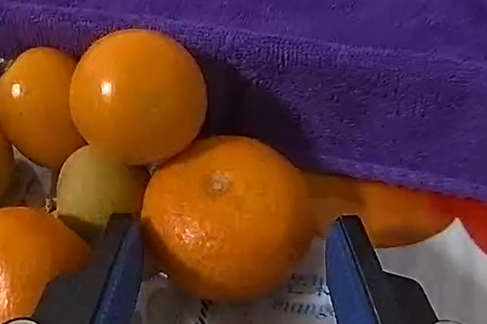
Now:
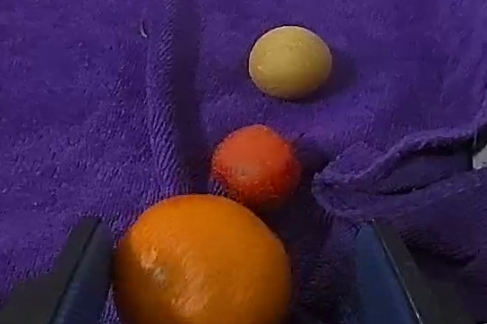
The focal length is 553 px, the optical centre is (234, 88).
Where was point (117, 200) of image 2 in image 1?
[411, 3]
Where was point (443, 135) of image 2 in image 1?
out of view
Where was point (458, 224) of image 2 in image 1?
out of view
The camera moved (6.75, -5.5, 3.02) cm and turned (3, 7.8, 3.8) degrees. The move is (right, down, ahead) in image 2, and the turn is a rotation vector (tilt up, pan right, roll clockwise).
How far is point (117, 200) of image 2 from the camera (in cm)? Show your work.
In image 1: (411, 3)
Lens distortion: too large to triangulate
Depth by eye ≈ 15.7 cm
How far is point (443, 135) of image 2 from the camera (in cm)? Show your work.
In image 1: out of view, so can't triangulate
Depth by eye ≈ 13.3 cm
